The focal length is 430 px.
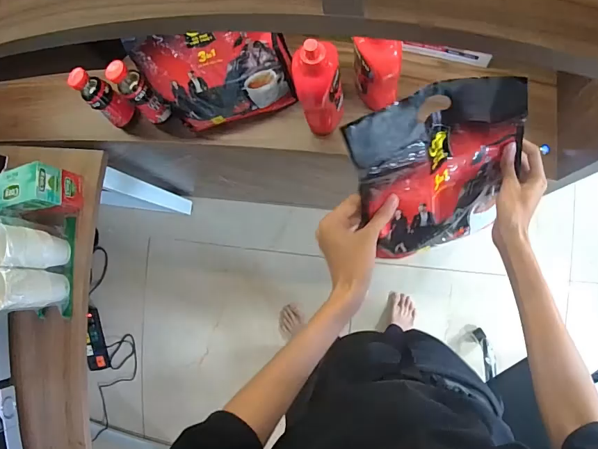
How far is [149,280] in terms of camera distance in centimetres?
158.7

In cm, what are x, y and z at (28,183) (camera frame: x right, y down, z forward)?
(-50.1, -7.5, 65.8)

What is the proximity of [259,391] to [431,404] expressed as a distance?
0.184m

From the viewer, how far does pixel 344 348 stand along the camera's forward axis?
670mm

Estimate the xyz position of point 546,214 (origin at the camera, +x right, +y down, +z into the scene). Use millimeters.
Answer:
(883, -43, 1348)

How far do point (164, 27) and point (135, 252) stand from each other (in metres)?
1.368

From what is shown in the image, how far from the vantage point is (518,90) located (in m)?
0.414

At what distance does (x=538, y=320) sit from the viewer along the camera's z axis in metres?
0.401

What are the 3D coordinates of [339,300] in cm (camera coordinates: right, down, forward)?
(4.3, 8.3, 45.8)

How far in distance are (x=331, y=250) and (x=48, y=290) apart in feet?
1.865

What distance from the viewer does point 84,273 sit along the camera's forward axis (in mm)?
795

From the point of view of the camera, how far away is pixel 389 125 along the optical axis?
440 mm

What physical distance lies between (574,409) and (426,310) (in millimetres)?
1110

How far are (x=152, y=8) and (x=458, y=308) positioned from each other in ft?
4.440

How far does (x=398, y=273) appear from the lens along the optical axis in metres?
1.509

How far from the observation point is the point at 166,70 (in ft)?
2.091

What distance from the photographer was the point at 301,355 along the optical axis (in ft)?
1.450
